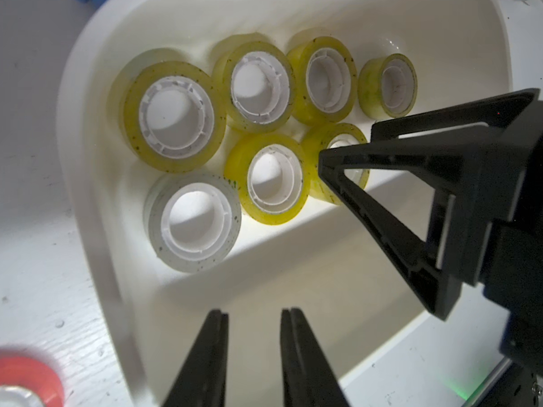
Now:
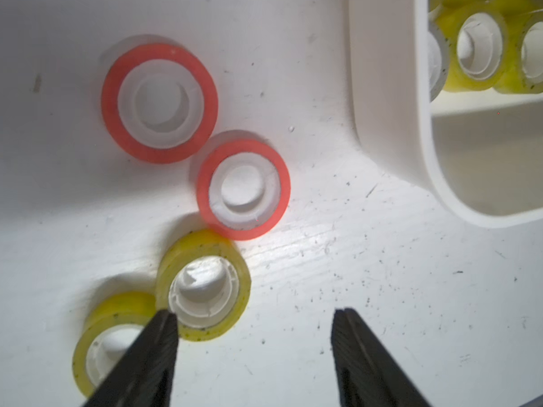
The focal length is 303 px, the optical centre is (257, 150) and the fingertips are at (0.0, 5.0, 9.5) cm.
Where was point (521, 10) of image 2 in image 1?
[317, 127]
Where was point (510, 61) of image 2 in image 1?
[312, 183]
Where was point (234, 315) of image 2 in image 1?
out of view
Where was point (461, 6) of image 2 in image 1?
[249, 141]
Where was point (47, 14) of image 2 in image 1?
out of view
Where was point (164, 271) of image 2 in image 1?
out of view
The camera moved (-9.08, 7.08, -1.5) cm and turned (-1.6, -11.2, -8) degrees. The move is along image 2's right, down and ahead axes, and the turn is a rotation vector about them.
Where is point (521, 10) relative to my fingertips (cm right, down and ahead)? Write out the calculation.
Match in image 1: (317, 127)
Lens distortion: small
Corrected for the turn = (317, 127) rotated by (1.6, 11.2, 8) degrees = (385, 130)
Parallax in x = 385 - 521 = -136 px
Pixels from centre = 385 - 257 = 128 px
Depth = (focal length * move right - pixels from centre * move ahead) / parallax = (303 * (-9.08) - 128 * (-1.5)) / (-136) = (-2751.24 - (-192)) / (-136) = -2559.24 / (-136) = 18.8 cm
Right of the camera: about 16.5 cm
Down from the camera: about -8.2 cm
From the fingertips = (right, down, depth) - fingertips = (16.5, -8.2, 18.8) - (0.0, 5.0, 9.5) = (16.5, -13.2, 9.3) cm
Would closing now pinch that exact spot? no
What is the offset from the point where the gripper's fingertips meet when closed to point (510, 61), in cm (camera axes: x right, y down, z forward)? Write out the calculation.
Match in image 1: (312, 183)
Lens distortion: small
Corrected for the turn = (312, 183) rotated by (1.6, 11.2, 8) degrees = (371, 188)
Parallax in x = 371 - 510 = -139 px
Pixels from centre = 371 - 257 = 114 px
Depth = (focal length * move right - pixels from centre * move ahead) / parallax = (303 * (-9.08) - 114 * (-1.5)) / (-139) = (-2751.24 - (-171)) / (-139) = -2580.24 / (-139) = 18.6 cm
Right of the camera: about 15.6 cm
Down from the camera: about -5.1 cm
From the fingertips = (right, down, depth) - fingertips = (15.6, -5.1, 18.6) - (0.0, 5.0, 9.5) = (15.6, -10.1, 9.1) cm
Would closing now pinch that exact spot? no
